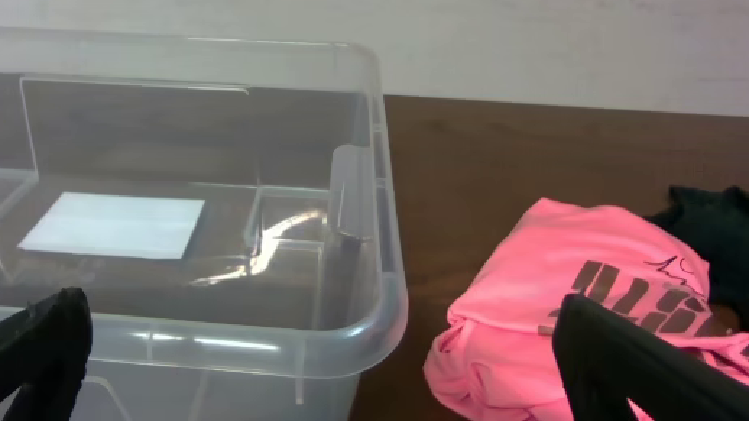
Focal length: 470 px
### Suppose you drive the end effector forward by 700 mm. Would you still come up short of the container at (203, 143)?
no

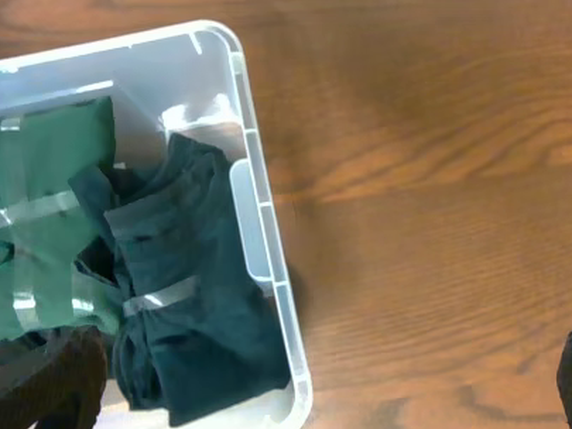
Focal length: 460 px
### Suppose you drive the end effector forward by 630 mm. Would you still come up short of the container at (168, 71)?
no

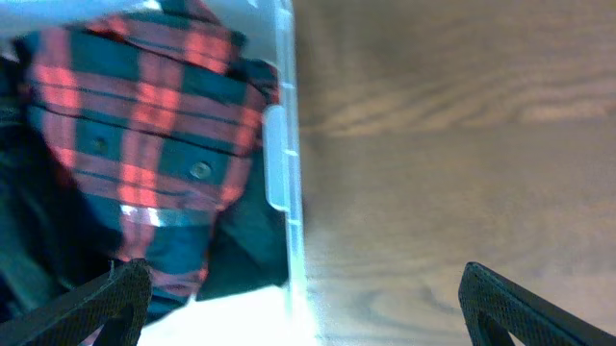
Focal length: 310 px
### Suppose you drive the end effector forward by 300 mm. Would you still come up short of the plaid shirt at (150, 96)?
no

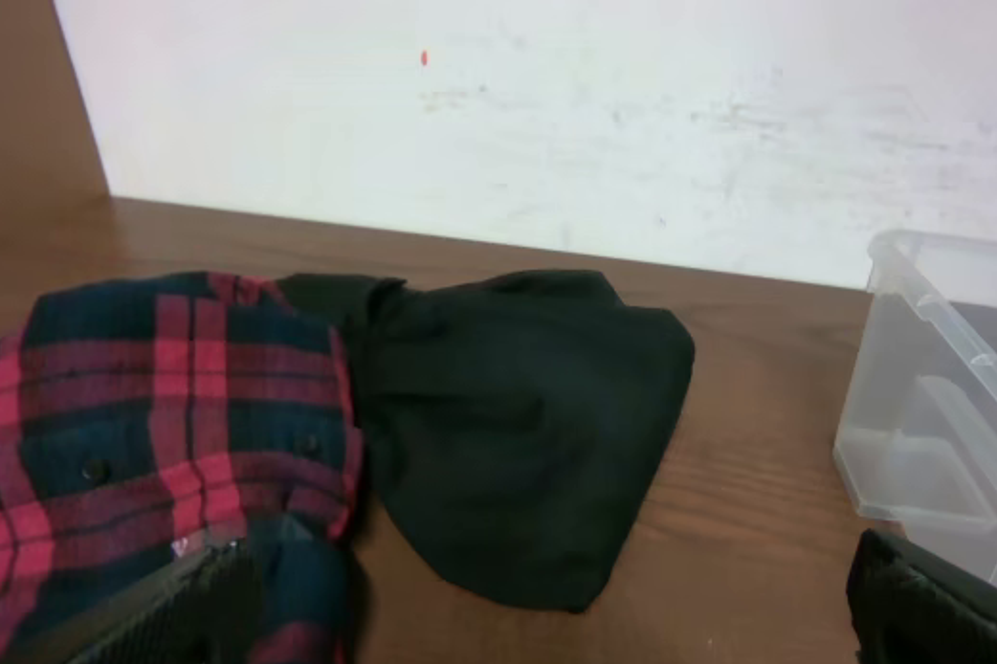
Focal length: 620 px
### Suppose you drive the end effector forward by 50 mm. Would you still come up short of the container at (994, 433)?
yes

